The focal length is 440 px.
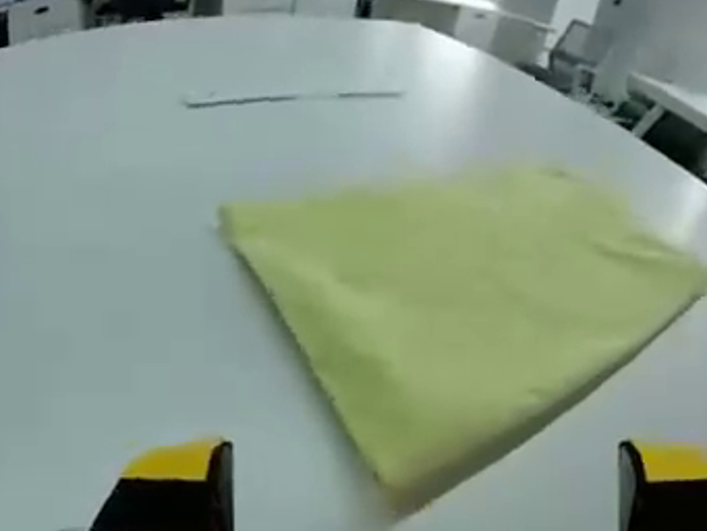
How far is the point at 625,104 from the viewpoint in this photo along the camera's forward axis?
212.0 cm

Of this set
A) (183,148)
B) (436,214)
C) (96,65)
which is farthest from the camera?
(96,65)

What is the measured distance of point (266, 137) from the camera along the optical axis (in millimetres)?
406

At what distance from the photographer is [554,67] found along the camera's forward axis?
291.2 centimetres

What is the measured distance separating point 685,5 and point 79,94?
5356 mm

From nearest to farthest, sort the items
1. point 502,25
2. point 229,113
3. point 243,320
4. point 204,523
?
point 204,523
point 243,320
point 229,113
point 502,25

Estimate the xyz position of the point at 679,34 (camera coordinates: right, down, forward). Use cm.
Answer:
(340.5, -254.7, 328.7)

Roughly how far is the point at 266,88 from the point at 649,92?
2145 millimetres

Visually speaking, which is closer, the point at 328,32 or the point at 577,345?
the point at 577,345

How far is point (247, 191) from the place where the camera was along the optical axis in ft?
1.082

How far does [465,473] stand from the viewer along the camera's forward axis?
17.8cm

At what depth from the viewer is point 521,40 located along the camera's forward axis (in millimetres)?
3298

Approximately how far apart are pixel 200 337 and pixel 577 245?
297 mm

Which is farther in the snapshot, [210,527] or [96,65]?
[96,65]

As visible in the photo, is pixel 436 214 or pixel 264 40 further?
pixel 264 40

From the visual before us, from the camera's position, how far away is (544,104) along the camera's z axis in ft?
2.263

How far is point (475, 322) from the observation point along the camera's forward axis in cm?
25.1

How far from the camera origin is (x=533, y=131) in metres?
0.551

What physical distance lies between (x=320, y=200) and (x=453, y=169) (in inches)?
5.86

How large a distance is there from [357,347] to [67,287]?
18.1cm

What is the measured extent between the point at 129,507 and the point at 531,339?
9.17 inches

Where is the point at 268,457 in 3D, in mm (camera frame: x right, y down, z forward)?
(-39, 82, 176)

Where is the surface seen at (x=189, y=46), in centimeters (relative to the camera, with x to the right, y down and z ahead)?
(-29.5, -36.9, 65.5)
